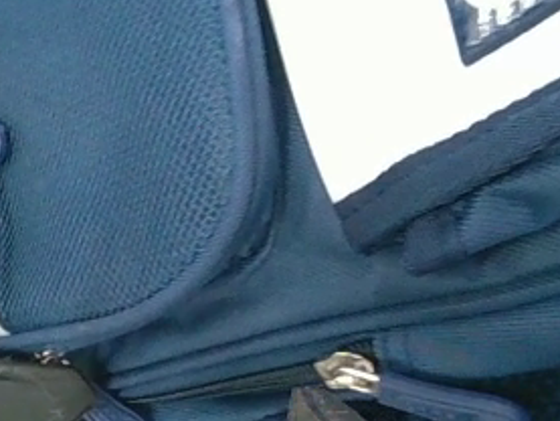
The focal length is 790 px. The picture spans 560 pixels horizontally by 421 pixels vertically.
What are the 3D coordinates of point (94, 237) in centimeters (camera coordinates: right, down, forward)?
(-4.6, 0.7, 19.4)

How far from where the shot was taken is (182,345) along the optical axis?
189 mm

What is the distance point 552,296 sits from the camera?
0.145m

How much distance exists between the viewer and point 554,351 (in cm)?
14.8

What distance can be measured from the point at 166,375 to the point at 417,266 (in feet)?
0.253

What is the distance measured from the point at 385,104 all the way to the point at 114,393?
0.352ft

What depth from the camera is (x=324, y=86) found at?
0.163m

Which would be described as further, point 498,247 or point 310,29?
point 310,29

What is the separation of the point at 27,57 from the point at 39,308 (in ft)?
0.221

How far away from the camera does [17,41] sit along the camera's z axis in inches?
8.39

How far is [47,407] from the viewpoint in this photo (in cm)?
20.0

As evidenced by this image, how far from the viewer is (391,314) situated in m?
0.159

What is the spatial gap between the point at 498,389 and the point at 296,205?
0.055 m

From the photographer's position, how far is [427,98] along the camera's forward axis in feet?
0.494

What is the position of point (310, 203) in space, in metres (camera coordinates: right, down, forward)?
(0.006, -0.001, 0.168)

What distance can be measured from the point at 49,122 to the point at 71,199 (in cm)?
2.2

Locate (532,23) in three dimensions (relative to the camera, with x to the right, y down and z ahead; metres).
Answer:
(0.040, -0.030, 0.140)

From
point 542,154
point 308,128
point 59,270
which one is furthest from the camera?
point 59,270

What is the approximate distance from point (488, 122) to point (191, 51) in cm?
6.9

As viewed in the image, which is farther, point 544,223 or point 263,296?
point 263,296

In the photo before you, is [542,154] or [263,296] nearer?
[542,154]

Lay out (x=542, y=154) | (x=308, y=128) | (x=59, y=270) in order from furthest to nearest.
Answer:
(x=59, y=270) > (x=308, y=128) > (x=542, y=154)

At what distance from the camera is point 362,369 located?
0.543 ft
